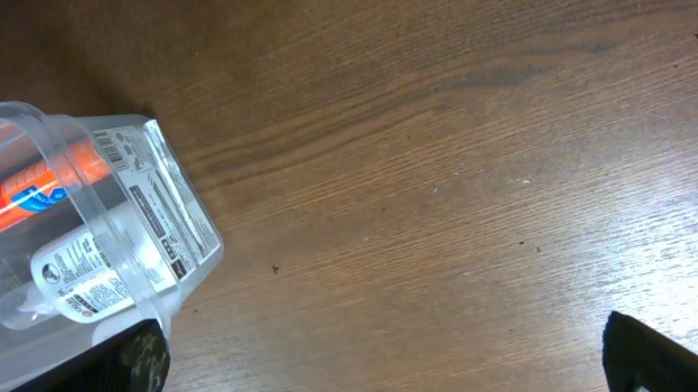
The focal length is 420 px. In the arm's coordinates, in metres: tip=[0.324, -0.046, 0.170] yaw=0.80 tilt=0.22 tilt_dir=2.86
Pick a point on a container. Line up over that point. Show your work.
Container: pixel (87, 189)
Where the gripper would land: (399, 177)
Gap right in the image ≈ -0.137 m
Gap up in the image ≈ 0.010 m (measured parallel to the ground, though from here the point appears below the landing spot)
Image right, in the arm's axes = (cos(yaw), sin(yaw)) = (cos(0.80), sin(0.80)) = (0.697, 0.717)
Image up, in the arm's axes = (-sin(yaw), cos(yaw)) = (-0.717, 0.697)
Move = gap right × image right + gap up × image up = -0.137 × (0.697, 0.717) + 0.010 × (-0.717, 0.697) = (-0.103, -0.091) m
New position = tip + move = (0.324, -0.046) + (-0.103, -0.091) = (0.221, -0.137) m
Distance to move = √((-0.103)² + (-0.091)²) = 0.137 m
Lined up to begin with (within 0.02 m)? 0.137 ≥ 0.02, so no
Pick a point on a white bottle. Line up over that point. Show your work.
White bottle: pixel (76, 288)
Where the gripper would land: (399, 177)
Gap right in the image ≈ -0.208 m
Gap up in the image ≈ -0.073 m
Image right, in the arm's axes = (cos(yaw), sin(yaw)) = (cos(0.80), sin(0.80)) = (0.697, 0.717)
Image up, in the arm's axes = (-sin(yaw), cos(yaw)) = (-0.717, 0.697)
Move = gap right × image right + gap up × image up = -0.208 × (0.697, 0.717) + (-0.073) × (-0.717, 0.697) = (-0.093, -0.200) m
New position = tip + move = (0.324, -0.046) + (-0.093, -0.200) = (0.231, -0.246) m
Distance to move = √((-0.093)² + (-0.200)²) = 0.221 m
Lined up to begin with (within 0.02 m)? 0.221 ≥ 0.02, so no
